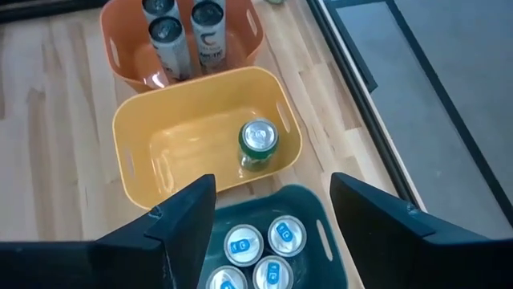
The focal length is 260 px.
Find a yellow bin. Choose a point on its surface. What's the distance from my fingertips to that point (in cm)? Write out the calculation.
Where the fingertips would meet: pixel (279, 187), depth ≈ 10.9 cm
Yellow bin: pixel (179, 123), depth ≈ 51.6 cm
Ahead = object depth - fingertip depth = 51.6 - 10.9 = 40.7 cm
Right of the fingertips ≈ -15.9 cm
Down from the fingertips ≈ -5.7 cm
Distance = √(ahead² + right² + down²) = √(40.7² + (-15.9)² + (-5.7)²) = 44.1 cm
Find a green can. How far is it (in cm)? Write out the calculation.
Pixel: (259, 137)
Edge pixels: (240, 144), (277, 144)
Size in pixels = 277 - 240 = 37 px
Real size ≈ 5.7 cm
Depth = focal length · real size / size in pixels = 260 · 5.7 / 37 = 40.1 cm
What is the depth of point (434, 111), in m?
1.56
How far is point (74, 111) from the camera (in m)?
0.52
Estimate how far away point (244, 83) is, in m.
0.47
